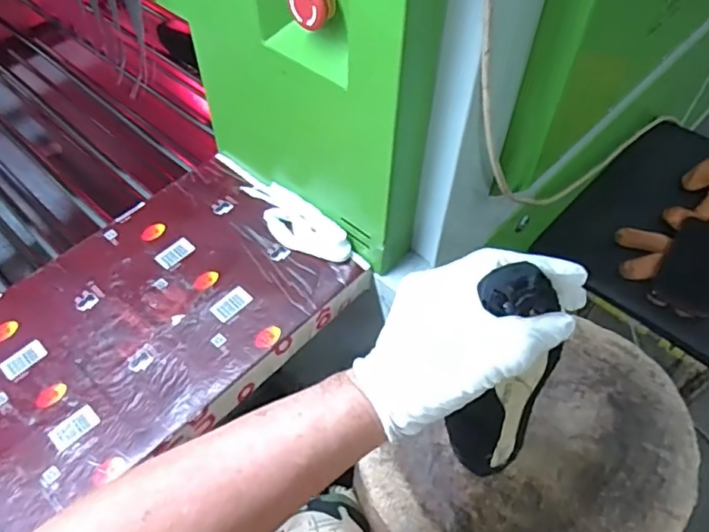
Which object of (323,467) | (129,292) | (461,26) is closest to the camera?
(323,467)

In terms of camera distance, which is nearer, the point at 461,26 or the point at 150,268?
the point at 461,26

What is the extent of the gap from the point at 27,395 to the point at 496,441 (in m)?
0.409

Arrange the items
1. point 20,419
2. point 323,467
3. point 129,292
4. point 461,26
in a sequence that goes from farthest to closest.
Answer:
point 129,292
point 20,419
point 461,26
point 323,467

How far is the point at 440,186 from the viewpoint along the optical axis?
0.512 metres

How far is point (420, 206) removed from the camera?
0.548 meters

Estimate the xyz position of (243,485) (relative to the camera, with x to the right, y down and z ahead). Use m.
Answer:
(-0.061, 0.120, 0.305)

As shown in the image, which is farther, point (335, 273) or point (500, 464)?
point (335, 273)

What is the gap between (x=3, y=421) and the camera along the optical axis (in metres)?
0.470

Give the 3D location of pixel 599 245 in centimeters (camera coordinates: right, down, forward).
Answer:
(35.7, -3.1, 85.8)

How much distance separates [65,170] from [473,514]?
1.068 metres

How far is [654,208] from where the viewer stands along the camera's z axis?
90.3cm

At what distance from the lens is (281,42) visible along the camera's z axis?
18.58 inches

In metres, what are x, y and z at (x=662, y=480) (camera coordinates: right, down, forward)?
(0.271, 0.190, 0.522)

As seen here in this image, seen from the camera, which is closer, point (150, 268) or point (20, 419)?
point (20, 419)

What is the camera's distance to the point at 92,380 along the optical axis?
0.494 metres

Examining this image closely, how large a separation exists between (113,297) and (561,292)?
41.3 centimetres

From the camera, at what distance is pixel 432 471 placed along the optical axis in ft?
1.747

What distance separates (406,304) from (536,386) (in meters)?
0.129

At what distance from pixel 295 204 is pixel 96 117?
83.7 centimetres

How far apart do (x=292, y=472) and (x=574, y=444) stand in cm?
33.6

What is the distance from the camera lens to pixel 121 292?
1.817 ft

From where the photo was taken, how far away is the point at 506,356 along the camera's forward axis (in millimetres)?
335
